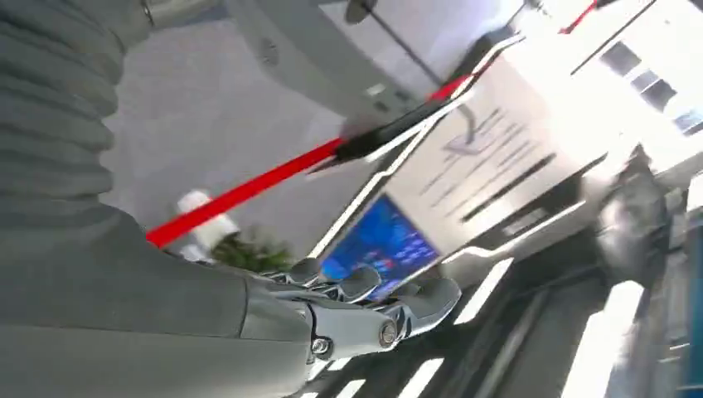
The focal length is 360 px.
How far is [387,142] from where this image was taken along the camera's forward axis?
97.5 cm

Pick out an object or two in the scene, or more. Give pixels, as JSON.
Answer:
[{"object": "blue screen", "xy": [377, 244]}, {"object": "red bar", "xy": [249, 189]}]
